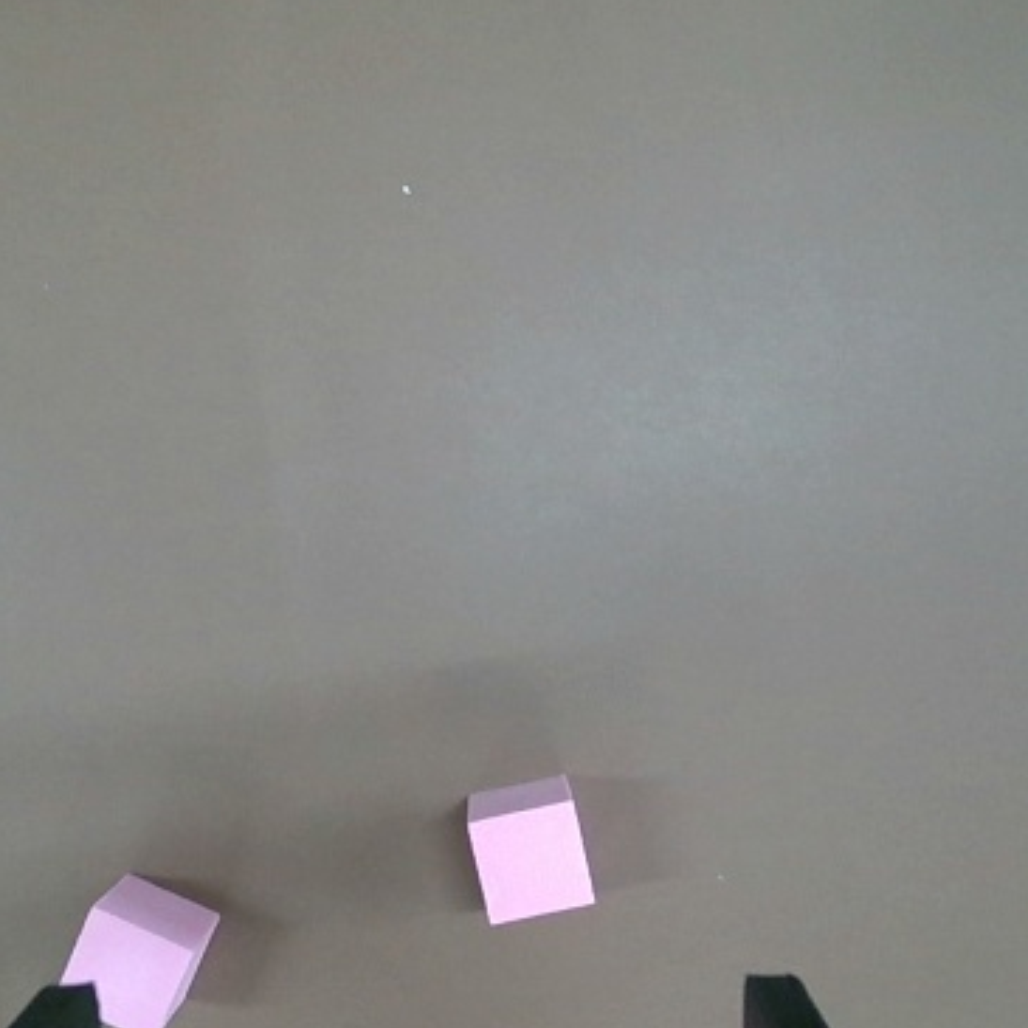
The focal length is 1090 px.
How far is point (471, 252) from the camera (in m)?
0.640
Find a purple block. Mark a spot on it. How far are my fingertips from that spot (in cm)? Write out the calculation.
Where the fingertips would meet: pixel (425, 998), depth ≈ 16.4 cm
Purple block: pixel (142, 942), depth ≈ 61.0 cm
Forward = object depth − fingertip depth = 61.0 − 16.4 = 44.6 cm
Right of the fingertips ≈ -18.8 cm
Down from the fingertips ≈ 13.2 cm
Total distance = √(forward² + right² + down²) = √(44.6² + (-18.8)² + 13.2²) = 50.2 cm
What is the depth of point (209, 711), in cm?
66.1
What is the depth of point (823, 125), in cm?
63.2
